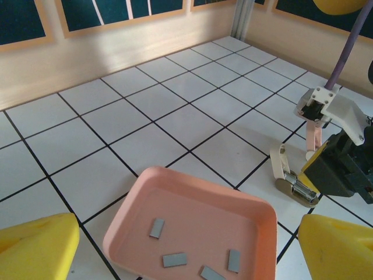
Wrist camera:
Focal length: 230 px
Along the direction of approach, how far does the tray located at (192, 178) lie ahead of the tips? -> approximately 0.191 meters
